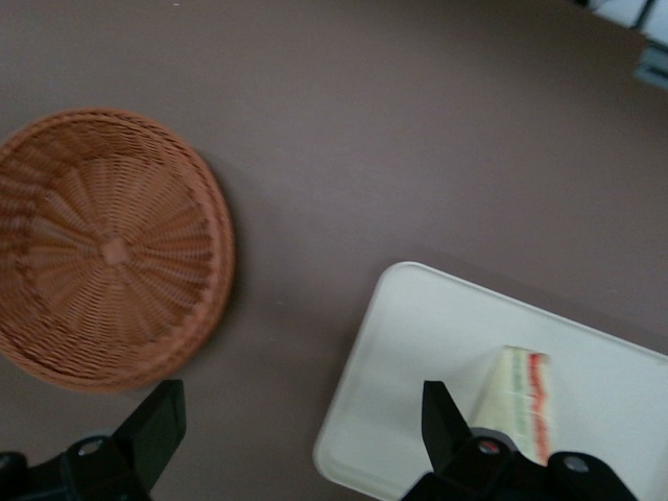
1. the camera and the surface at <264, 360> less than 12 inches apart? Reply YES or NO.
NO.
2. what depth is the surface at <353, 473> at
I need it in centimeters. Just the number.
45.5
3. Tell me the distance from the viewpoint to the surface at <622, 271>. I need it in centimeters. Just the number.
43.8
